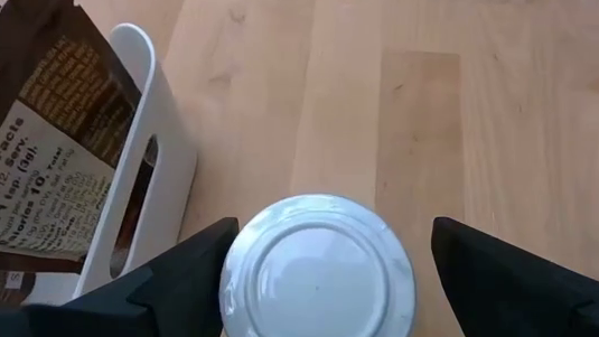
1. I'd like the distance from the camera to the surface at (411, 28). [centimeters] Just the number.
24
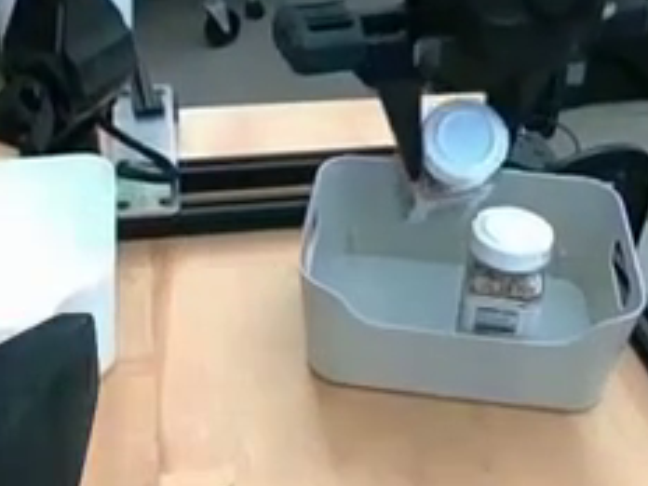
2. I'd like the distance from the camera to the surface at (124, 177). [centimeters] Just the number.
67
